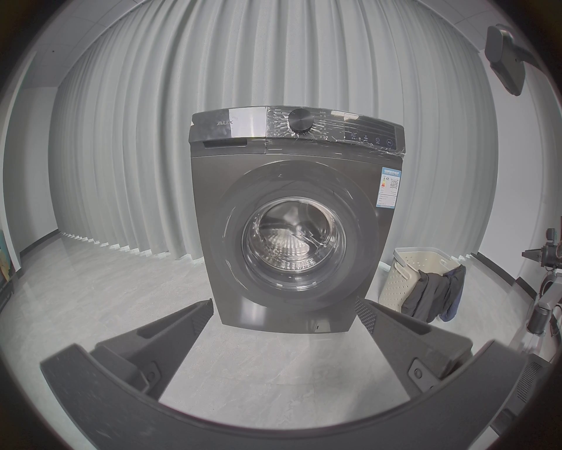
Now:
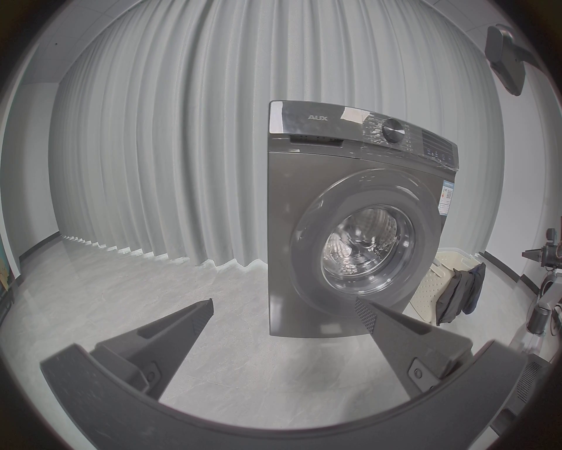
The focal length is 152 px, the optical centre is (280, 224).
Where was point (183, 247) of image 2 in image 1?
[165, 243]
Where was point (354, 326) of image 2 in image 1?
[301, 323]
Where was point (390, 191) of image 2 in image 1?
[299, 183]
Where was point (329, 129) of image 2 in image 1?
[234, 130]
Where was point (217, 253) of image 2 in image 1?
[193, 248]
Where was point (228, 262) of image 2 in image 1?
hidden
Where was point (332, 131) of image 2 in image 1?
[236, 133]
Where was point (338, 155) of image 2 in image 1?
[244, 153]
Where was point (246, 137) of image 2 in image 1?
hidden
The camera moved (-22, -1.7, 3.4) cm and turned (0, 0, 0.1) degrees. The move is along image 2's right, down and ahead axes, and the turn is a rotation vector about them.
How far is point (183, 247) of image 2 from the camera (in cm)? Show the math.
Same point in image 1: (165, 243)
Lens distortion: too large to triangulate
Estimated depth ≈ 105.7 cm
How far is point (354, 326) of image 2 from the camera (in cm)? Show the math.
Same point in image 1: (301, 323)
Lens distortion: too large to triangulate
Estimated depth ≈ 52.6 cm
